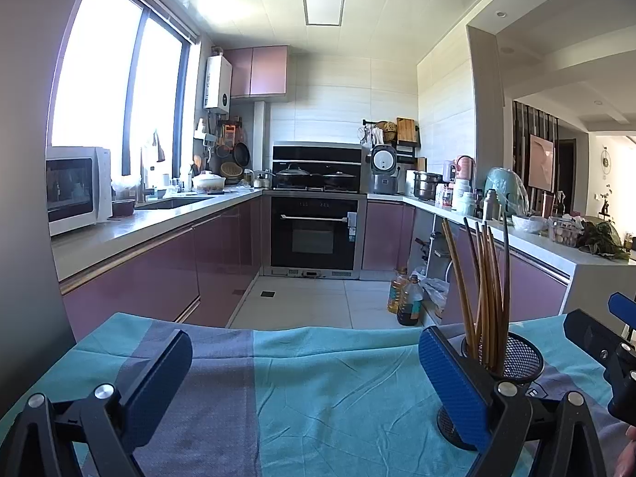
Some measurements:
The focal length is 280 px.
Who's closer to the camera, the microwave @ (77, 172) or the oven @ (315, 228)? Pretty sure it's the microwave.
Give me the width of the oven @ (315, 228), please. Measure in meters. Close to 0.800 meters.
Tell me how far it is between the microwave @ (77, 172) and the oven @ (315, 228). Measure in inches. Close to 78.1 inches.
